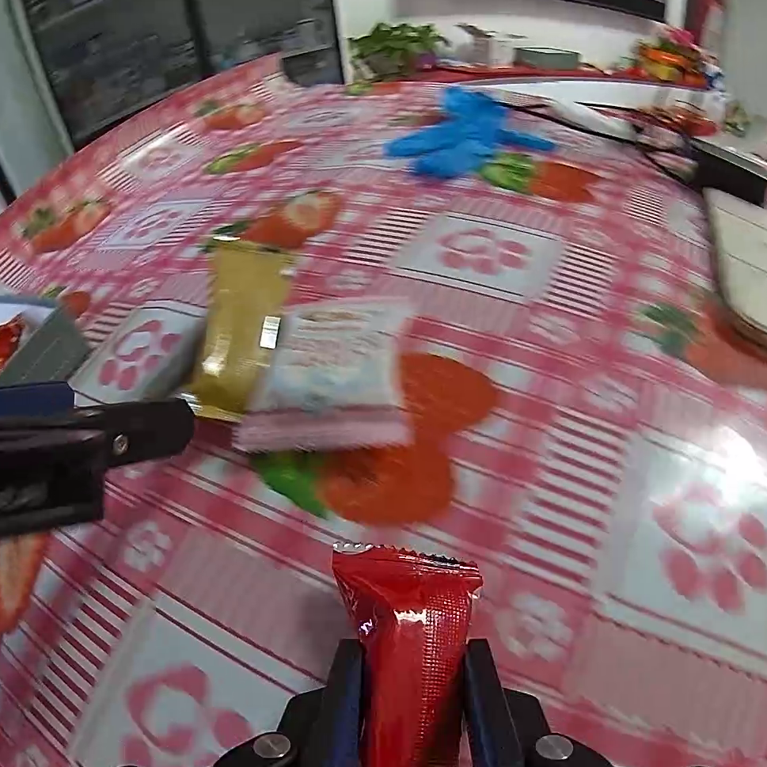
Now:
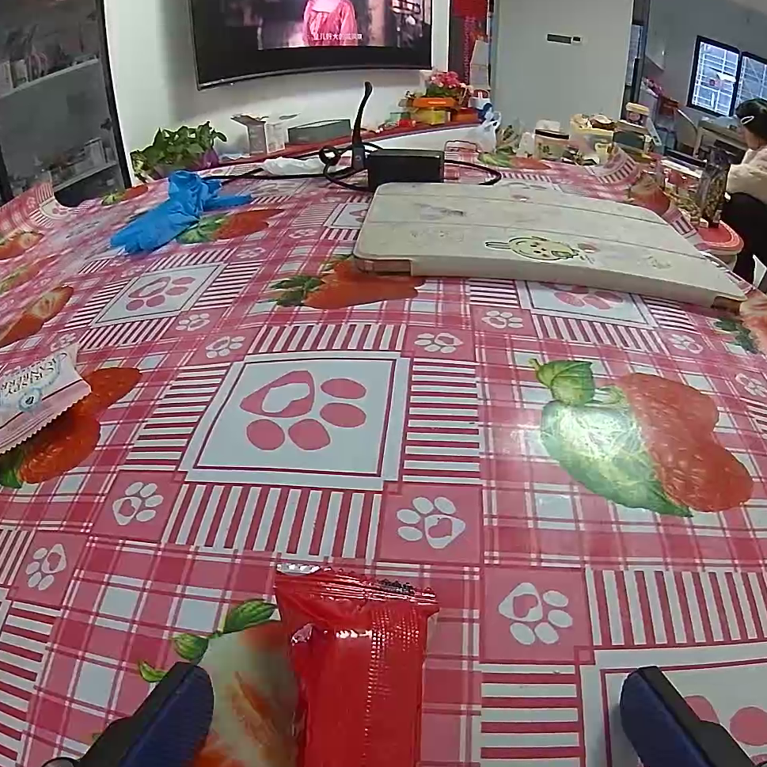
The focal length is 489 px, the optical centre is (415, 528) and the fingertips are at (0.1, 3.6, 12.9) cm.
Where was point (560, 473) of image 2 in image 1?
out of view
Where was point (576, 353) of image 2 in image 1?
out of view
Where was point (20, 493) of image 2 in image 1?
[327, 529]
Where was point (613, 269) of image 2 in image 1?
out of view
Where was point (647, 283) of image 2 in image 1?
out of view
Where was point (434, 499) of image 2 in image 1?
out of view
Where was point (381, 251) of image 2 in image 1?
[756, 314]
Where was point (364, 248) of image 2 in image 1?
[737, 301]
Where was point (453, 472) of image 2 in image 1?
out of view
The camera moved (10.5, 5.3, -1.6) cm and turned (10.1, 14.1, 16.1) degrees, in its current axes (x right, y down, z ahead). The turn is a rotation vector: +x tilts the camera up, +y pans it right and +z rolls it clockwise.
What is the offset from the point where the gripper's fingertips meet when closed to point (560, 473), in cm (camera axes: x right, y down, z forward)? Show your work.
Match in image 1: out of view, so can't triangulate
Depth by eye ≈ 15.4 cm
Right of the camera = (x − centre x) × depth / focal length = (560 − 415) × 15.4 / 489 = 4.6 cm
Down from the camera = (y − centre y) × depth / focal length = (473 − 528) × 15.4 / 489 = -1.7 cm
From the fingertips = (right, down, depth) − fingertips = (4.6, -1.7, 15.4) − (0.1, 3.6, 12.9) = (4.5, -5.3, 2.5) cm
Between the fingers? no
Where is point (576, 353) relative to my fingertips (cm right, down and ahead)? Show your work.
Match in image 1: out of view, so can't triangulate
Depth by eye ≈ 19.8 cm
Right of the camera ≈ 7.1 cm
Down from the camera ≈ -7.7 cm
From the fingertips = (right, down, depth) − fingertips = (7.1, -7.7, 19.8) − (0.1, 3.6, 12.9) = (7.0, -11.3, 6.9) cm
Between the fingers? no
